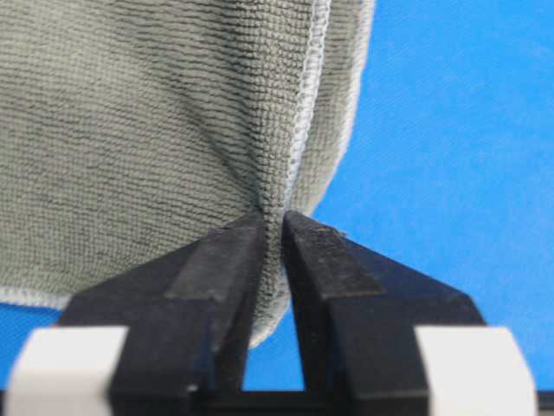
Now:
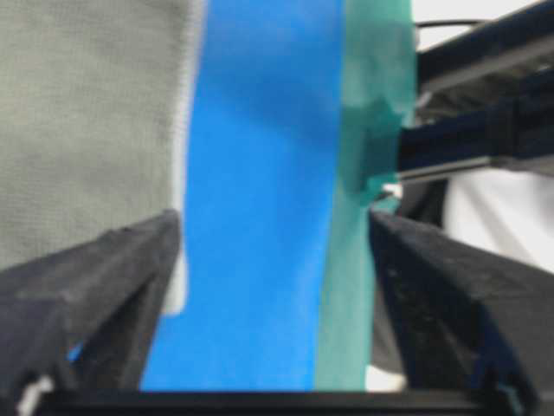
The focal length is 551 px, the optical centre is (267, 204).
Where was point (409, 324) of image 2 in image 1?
on the gripper
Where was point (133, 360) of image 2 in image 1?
on the gripper
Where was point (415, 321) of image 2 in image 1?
on the gripper
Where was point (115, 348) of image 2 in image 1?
on the gripper
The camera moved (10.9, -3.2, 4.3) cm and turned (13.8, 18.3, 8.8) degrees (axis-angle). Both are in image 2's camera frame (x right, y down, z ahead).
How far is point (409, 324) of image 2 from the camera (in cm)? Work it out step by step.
Same point in image 1: it moves with the camera, so can't triangulate
Estimated depth ≈ 12.6 cm
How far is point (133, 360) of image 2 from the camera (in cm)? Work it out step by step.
Same point in image 1: it moves with the camera, so can't triangulate
Estimated depth ≈ 12.3 cm
